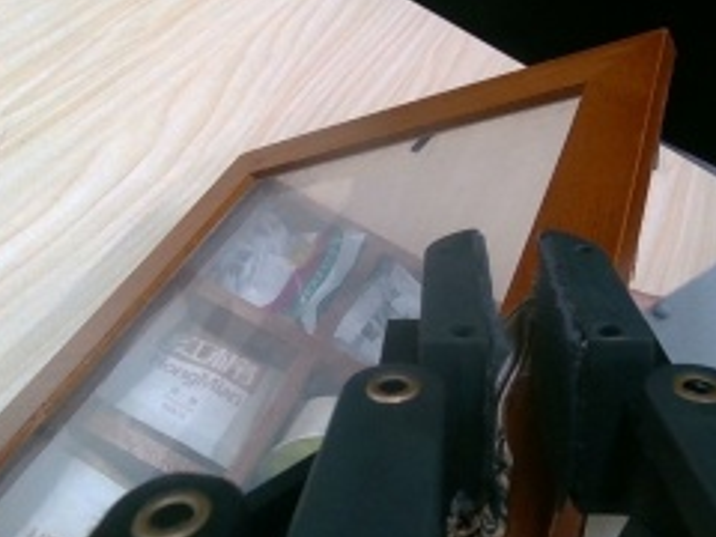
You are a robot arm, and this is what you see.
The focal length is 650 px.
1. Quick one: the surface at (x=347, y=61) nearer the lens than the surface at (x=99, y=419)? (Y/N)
N
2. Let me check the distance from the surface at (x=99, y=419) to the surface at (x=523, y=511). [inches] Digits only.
7.3
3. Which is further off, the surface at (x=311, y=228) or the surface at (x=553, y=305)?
surface at (x=311, y=228)
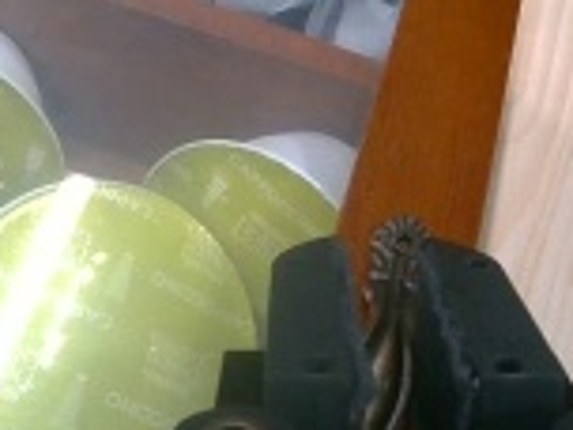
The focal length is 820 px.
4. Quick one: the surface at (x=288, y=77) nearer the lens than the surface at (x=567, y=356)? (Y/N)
Y
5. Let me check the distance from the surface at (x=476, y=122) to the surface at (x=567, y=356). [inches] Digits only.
2.8
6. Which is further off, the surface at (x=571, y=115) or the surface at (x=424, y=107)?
surface at (x=571, y=115)
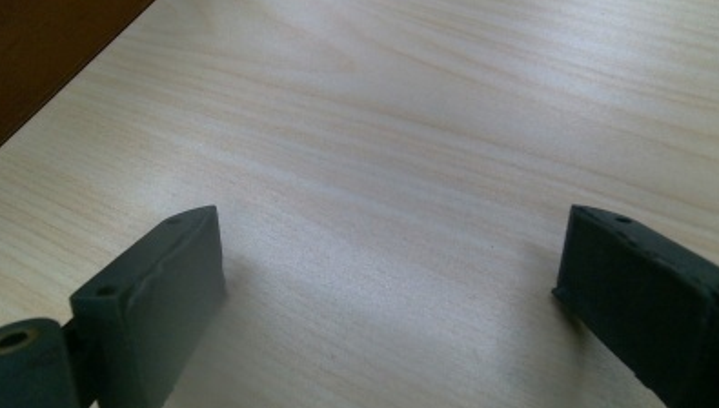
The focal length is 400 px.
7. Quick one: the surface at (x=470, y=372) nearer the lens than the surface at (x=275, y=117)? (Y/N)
Y
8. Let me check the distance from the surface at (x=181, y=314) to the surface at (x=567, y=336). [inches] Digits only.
3.4
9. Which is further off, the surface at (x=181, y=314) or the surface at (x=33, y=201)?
surface at (x=33, y=201)
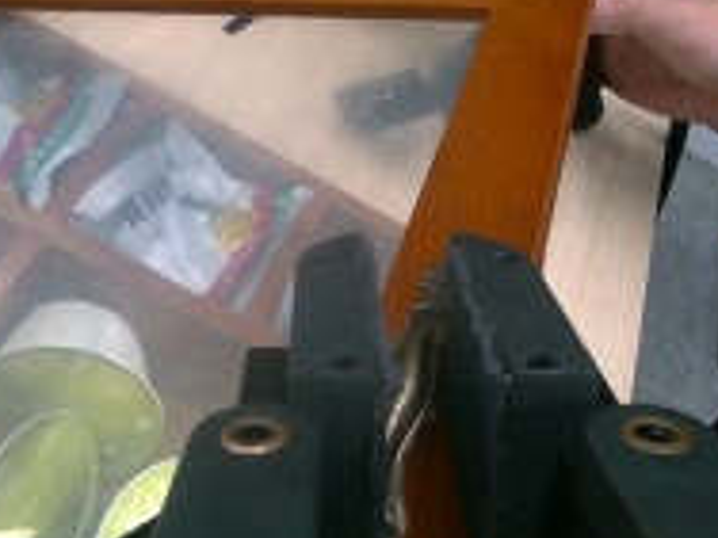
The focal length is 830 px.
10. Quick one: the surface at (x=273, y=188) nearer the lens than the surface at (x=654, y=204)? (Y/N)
Y
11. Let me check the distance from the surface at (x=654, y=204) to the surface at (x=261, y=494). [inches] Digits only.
16.2
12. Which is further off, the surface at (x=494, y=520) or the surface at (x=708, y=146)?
surface at (x=708, y=146)
